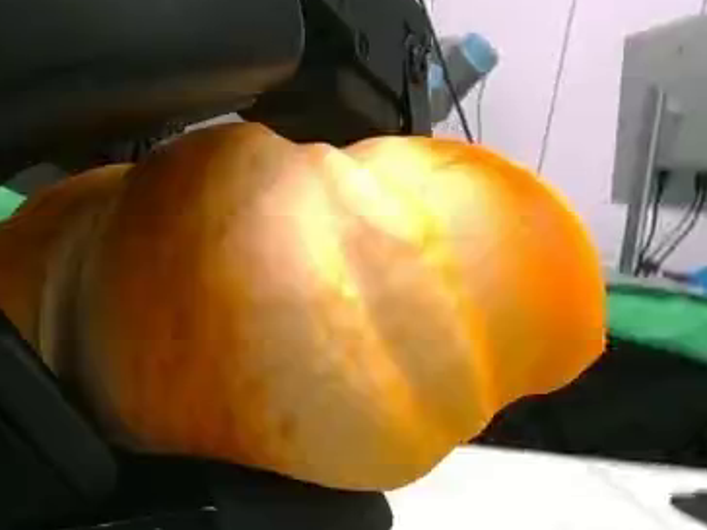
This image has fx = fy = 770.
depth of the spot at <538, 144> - 208.9 cm
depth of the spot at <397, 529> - 39.8 cm
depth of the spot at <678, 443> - 79.3 cm
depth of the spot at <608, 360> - 78.2 cm
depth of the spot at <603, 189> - 209.1 cm
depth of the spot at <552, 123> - 209.0 cm
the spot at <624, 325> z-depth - 78.2 cm
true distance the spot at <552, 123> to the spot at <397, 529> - 184.2 cm
